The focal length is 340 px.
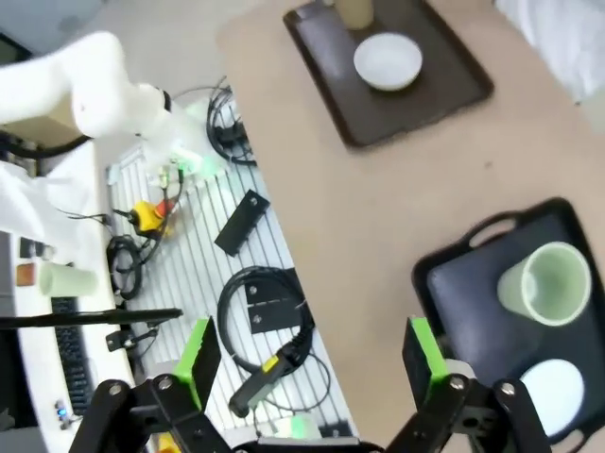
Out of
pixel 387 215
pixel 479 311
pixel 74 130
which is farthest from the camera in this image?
pixel 74 130

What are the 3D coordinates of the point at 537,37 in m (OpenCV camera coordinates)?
(0.460, -0.393, 0.492)

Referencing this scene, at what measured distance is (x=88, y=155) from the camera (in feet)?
2.992

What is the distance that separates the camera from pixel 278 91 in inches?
25.02

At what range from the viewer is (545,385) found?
0.358 m

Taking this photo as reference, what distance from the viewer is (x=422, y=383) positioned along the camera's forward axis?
108 millimetres

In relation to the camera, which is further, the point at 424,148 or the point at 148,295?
the point at 148,295

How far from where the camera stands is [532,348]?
420 mm

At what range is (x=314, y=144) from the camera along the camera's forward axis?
589 mm

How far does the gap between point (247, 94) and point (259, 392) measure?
60.5cm

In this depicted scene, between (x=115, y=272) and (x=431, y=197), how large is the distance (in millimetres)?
796

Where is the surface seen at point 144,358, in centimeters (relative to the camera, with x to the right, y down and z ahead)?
(-42.0, 32.2, 77.9)

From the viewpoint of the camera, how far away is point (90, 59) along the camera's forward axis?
18.01 inches

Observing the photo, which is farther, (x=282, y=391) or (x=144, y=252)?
(x=144, y=252)

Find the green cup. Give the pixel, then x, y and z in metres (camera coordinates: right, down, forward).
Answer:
(545, 279), at (0.326, 0.063, 0.387)

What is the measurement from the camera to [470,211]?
490mm

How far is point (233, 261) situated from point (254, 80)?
15.60 inches

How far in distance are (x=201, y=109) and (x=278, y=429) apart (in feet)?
2.621
